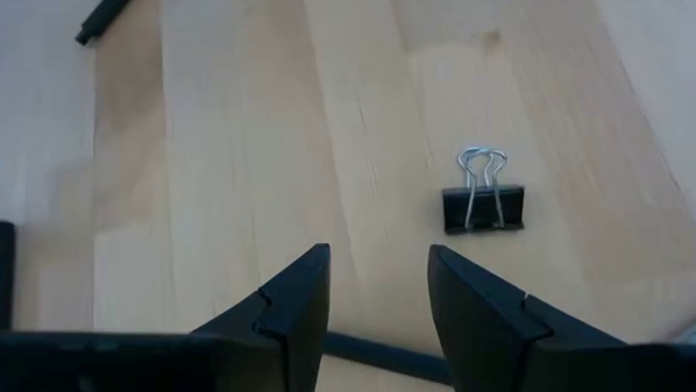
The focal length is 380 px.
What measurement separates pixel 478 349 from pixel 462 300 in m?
0.010

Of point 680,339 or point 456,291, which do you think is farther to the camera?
point 680,339

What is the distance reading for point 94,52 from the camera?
240mm

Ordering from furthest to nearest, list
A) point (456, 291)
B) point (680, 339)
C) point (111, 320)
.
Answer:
point (111, 320)
point (680, 339)
point (456, 291)

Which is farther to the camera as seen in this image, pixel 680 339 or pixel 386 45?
pixel 386 45

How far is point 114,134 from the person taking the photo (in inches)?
8.68

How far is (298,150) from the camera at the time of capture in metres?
0.196

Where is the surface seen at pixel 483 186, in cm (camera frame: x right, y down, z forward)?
(6.1, -0.4, 17.0)

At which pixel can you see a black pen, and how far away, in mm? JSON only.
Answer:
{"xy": [383, 360], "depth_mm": 160}

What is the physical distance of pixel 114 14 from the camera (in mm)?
241

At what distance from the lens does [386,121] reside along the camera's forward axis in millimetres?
191

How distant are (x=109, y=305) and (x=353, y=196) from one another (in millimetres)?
139

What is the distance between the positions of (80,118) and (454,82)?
22.1cm

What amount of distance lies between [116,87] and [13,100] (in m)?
0.078

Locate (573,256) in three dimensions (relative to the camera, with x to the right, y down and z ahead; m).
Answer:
(0.096, 0.026, 0.160)

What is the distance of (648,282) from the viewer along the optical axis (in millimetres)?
152

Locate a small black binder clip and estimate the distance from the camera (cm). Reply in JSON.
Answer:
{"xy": [484, 202], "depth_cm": 16.4}

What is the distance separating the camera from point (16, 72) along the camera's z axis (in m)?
0.248

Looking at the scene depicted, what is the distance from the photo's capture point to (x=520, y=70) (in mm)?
185
